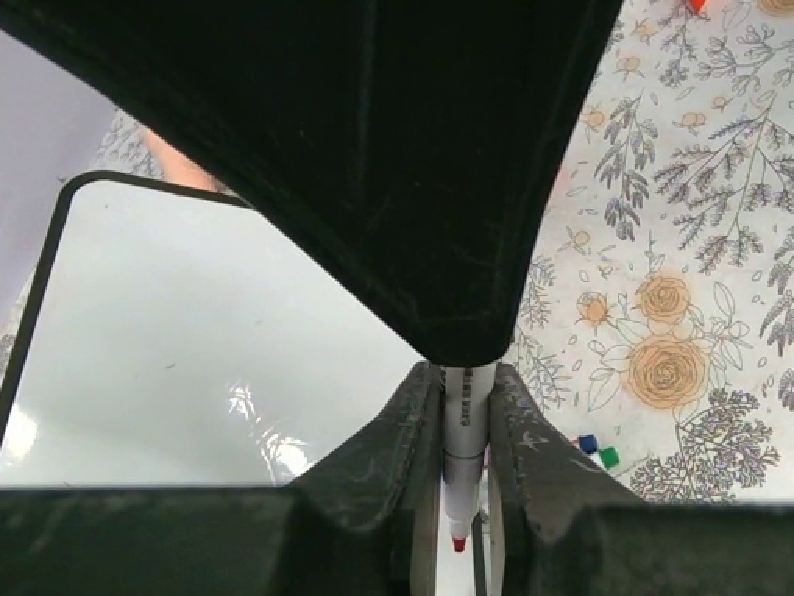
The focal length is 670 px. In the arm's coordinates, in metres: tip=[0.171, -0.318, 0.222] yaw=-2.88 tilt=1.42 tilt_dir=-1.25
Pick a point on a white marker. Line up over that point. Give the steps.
White marker: at (468, 381)
Going straight down, the gripper lands at: (646, 542)
Gap right in the picture: about 0.013 m (measured parallel to the ground, though from here the point appears left of the landing spot)
Gap up in the picture: about -0.014 m (measured parallel to the ground, though from here the point appears above the landing spot)
Picture right, in the arm's axes = (cos(yaw), sin(yaw)) = (cos(-2.88), sin(-2.88)) = (-0.966, -0.259)
Picture up, in the arm's axes = (-sin(yaw), cos(yaw)) = (0.259, -0.966)
Move = gap right * picture right + gap up * picture up = 0.013 * (-0.966, -0.259) + (-0.014) * (0.259, -0.966) = (-0.016, 0.010) m
New position = tip + move = (0.171, -0.318) + (-0.016, 0.010) = (0.155, -0.308) m
Distance to move = sqrt((-0.016)^2 + 0.010^2) = 0.019 m
Lined up already (within 0.02 m)? 0.019 < 0.02, so yes
